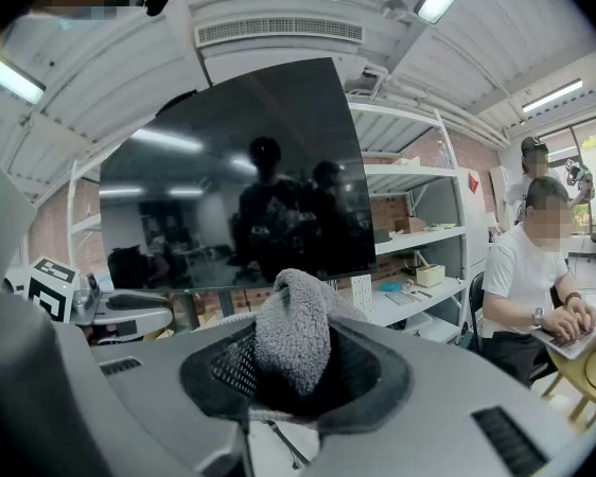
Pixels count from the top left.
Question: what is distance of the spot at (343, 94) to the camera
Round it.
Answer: 39 cm from the camera.

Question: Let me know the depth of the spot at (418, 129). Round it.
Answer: Approximately 102 cm.

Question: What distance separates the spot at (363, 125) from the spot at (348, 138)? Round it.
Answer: Somewhere around 91 cm.

